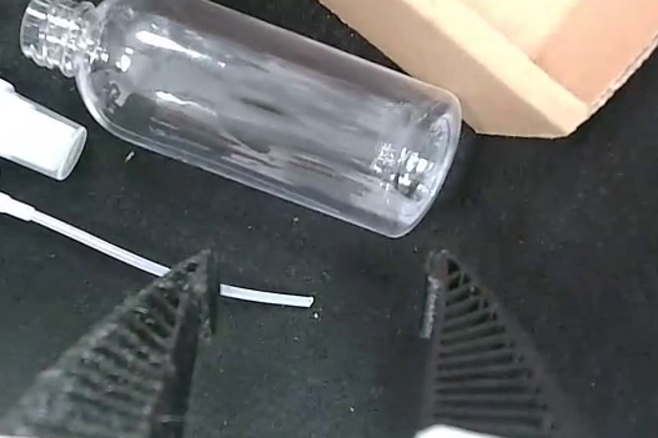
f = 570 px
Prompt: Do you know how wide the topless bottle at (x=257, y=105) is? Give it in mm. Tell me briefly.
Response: The true width of the topless bottle at (x=257, y=105) is 41 mm.

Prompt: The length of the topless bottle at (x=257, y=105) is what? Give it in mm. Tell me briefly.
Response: In real life, the topless bottle at (x=257, y=105) is about 113 mm long.

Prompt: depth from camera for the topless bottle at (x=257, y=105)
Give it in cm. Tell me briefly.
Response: Looking through the camera, the topless bottle at (x=257, y=105) is about 13.7 cm away.

